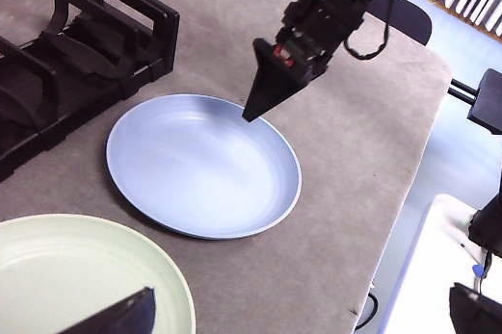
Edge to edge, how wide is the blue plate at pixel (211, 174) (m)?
0.200 m
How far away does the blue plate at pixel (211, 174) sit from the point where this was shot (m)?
0.474 m
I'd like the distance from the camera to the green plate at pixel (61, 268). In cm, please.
35.7 cm
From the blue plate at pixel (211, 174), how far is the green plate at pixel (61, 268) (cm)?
17.5 cm
